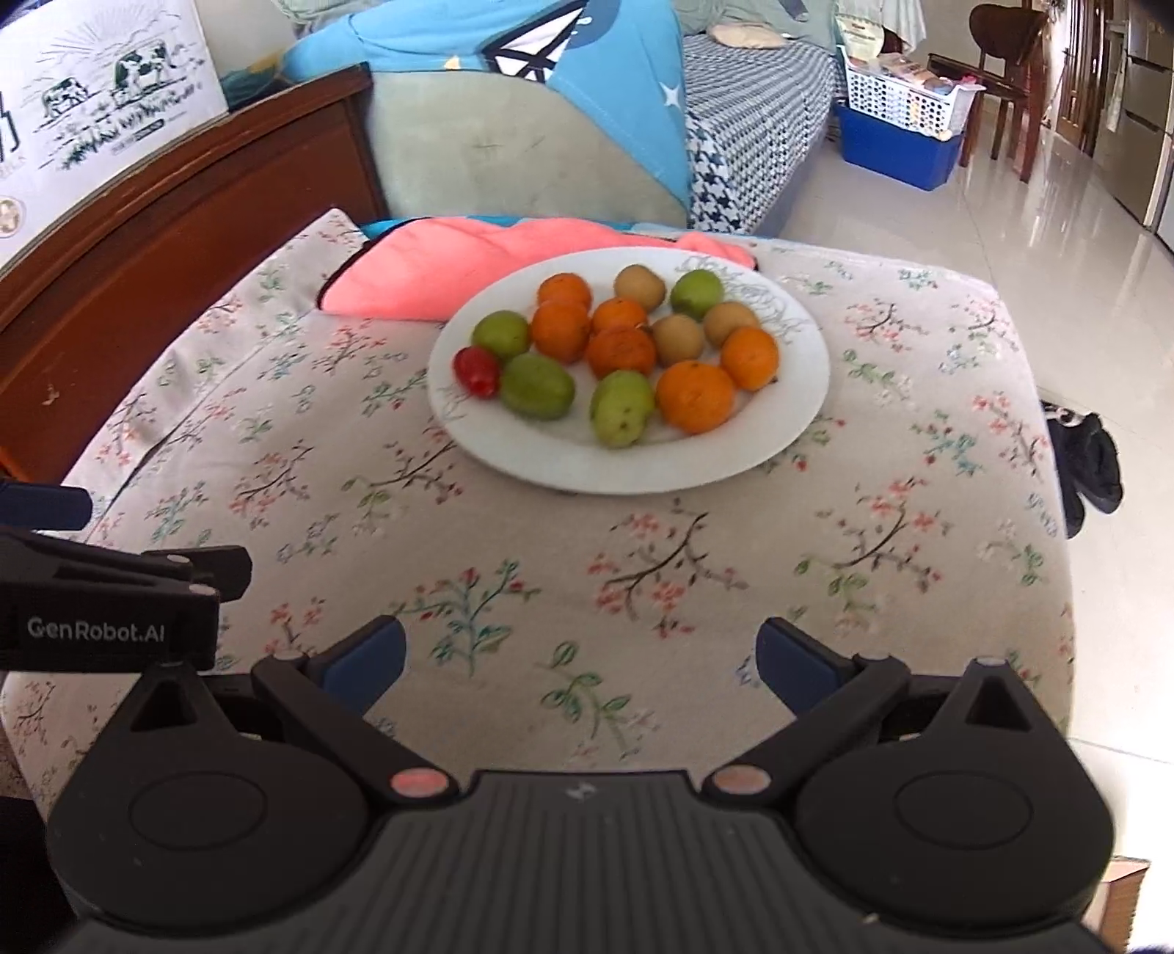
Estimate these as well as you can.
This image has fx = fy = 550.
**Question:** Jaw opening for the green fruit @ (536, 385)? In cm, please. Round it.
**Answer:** Best guess: 3 centimetres.

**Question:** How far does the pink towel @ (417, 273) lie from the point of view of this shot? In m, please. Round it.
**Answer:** It's about 0.34 metres away.

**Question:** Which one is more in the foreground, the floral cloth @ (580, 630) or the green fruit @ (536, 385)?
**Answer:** The nearer one is the floral cloth.

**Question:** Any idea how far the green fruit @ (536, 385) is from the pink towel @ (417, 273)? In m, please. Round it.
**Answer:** My estimate is 0.17 metres.

